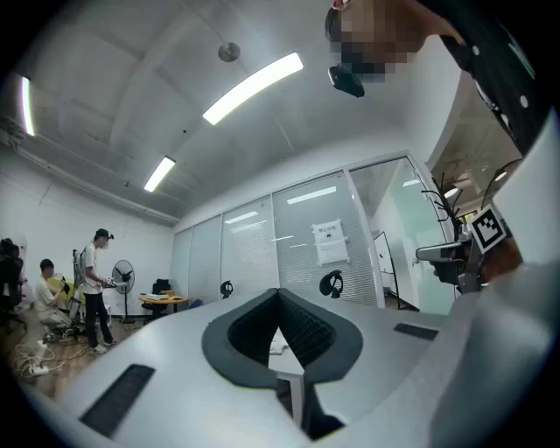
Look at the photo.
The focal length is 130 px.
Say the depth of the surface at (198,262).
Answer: 2.38 metres
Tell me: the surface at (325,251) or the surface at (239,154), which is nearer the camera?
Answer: The surface at (325,251)
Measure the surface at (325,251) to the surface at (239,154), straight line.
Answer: 2.53 metres
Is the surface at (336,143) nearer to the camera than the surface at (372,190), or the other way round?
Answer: The surface at (372,190)
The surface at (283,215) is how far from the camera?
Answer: 1.79 metres
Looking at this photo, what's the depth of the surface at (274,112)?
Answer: 1.82 metres
